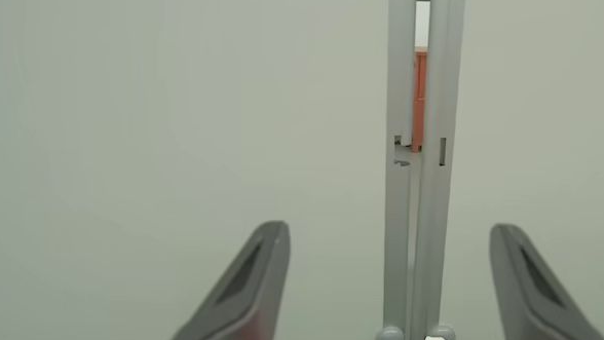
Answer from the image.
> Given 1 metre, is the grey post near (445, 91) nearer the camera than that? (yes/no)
Yes.
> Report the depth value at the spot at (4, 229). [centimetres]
Approx. 59.6 centimetres.
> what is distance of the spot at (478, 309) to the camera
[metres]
Approx. 0.660 metres.
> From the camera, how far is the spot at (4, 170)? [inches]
Approx. 22.8 inches.
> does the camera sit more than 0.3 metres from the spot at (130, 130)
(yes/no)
Yes.
